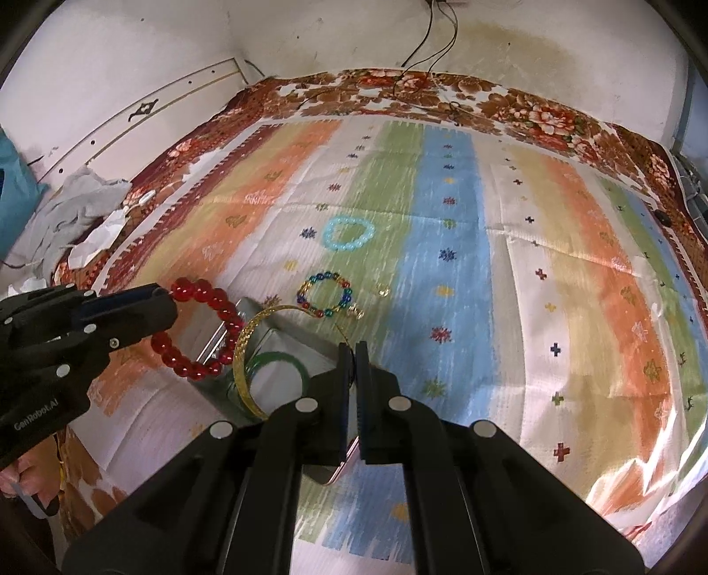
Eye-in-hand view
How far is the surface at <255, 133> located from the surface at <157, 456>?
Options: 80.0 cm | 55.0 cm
80.0 cm
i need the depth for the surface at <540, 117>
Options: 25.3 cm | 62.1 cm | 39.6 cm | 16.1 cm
62.1 cm
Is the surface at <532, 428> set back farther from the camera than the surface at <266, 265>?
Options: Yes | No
No
